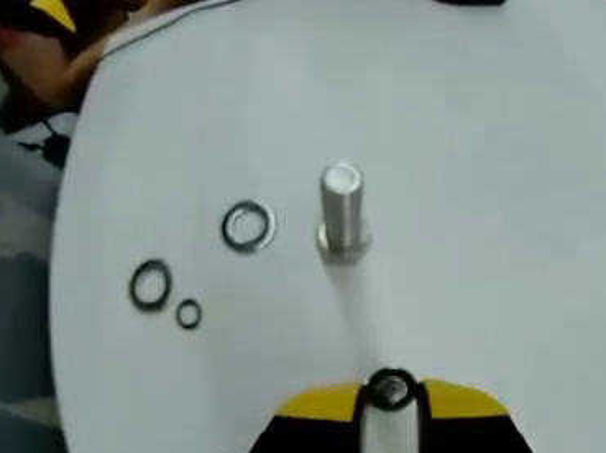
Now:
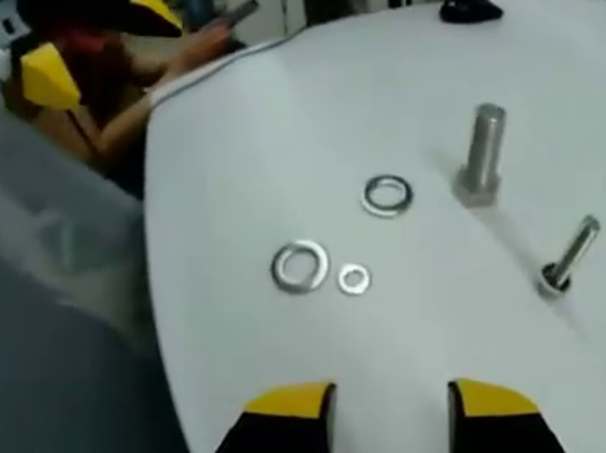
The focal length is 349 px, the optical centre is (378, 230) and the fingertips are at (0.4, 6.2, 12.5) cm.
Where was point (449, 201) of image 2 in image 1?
[308, 249]
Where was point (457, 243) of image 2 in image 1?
[295, 303]
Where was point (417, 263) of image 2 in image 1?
[249, 314]
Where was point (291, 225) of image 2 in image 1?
[158, 238]
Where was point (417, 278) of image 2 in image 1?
[244, 330]
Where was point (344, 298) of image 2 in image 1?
[181, 329]
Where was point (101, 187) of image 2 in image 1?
[27, 159]
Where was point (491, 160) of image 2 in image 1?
[353, 225]
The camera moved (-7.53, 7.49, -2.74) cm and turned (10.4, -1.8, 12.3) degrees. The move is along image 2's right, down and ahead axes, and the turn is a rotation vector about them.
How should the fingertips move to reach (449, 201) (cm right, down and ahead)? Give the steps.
In image 1: (308, 249)
Lens distortion: small
Corrected for the turn = (308, 249) rotated by (-10.4, 1.8, -12.3) degrees = (330, 327)
Disparity in y = 327 − 201 = 126 px
Pixels from centre = 327 − 230 = 97 px
Depth = (focal length × move down − pixels from centre × move ahead) ÷ disparity = (349 × 7.49 − 97 × (-2.74)) ÷ 126 = (2614.01 − (-265.78)) ÷ 126 = 2879.79 ÷ 126 = 22.9 cm
Right of the camera = (x − centre x) × depth ÷ focal length = (449 − 378) × 22.9 ÷ 349 = 4.7 cm
Down from the camera = (y − centre y) × depth ÷ focal length = (201 − 230) × 22.9 ÷ 349 = -1.9 cm
From the fingertips = (right, down, depth) − fingertips = (4.7, -1.9, 22.9) − (0.4, 6.2, 12.5) = (4.3, -8.1, 10.4) cm
Is that point where the fingertips would close? no
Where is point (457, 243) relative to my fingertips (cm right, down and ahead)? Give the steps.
In image 1: (295, 303)
Lens distortion: small
Corrected for the turn = (295, 303) rotated by (-10.4, 1.8, -12.3) degrees = (327, 388)
Disparity in y = 388 − 243 = 145 px
Pixels from centre = 388 − 230 = 158 px
Depth = (focal length × move down − pixels from centre × move ahead) ÷ disparity = (349 × 7.49 − 158 × (-2.74)) ÷ 145 = (2614.01 − (-432.92)) ÷ 145 = 3046.93 ÷ 145 = 21.0 cm
Right of the camera = (x − centre x) × depth ÷ focal length = (457 − 378) × 21.0 ÷ 349 = 4.8 cm
Down from the camera = (y − centre y) × depth ÷ focal length = (243 − 230) × 21.0 ÷ 349 = 0.8 cm
From the fingertips = (right, down, depth) − fingertips = (4.8, 0.8, 21.0) − (0.4, 6.2, 12.5) = (4.4, -5.4, 8.5) cm
Is that point where the fingertips would close? no
